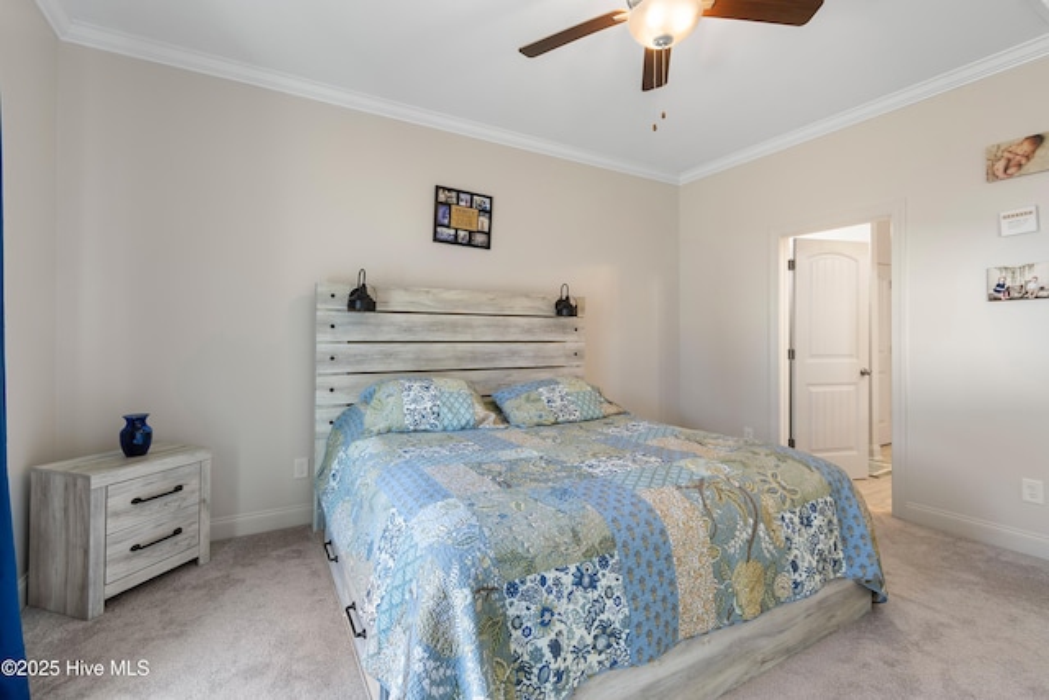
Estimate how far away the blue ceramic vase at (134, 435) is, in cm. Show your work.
Opposite edges: (136, 413), (136, 457)
Physical size ≈ 19.4 cm
Size in the image = 457 − 413 = 44 px
Focal length ≈ 480 px
Distance from the camera = focal length × physical size / size in the image = 480 × 19.4 / 44 = 211.6 cm
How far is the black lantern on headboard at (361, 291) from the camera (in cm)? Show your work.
Opposite edges: (361, 268), (361, 311)
Physical size ≈ 24.3 cm
Size in the image = 311 − 268 = 43 px
Distance from the camera = focal length × physical size / size in the image = 480 × 24.3 / 43 = 271.3 cm
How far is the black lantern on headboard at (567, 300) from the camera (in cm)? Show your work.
Opposite edges: (566, 283), (566, 317)
Physical size ≈ 24.3 cm
Size in the image = 317 − 283 = 34 px
Distance from the camera = focal length × physical size / size in the image = 480 × 24.3 / 34 = 343.1 cm
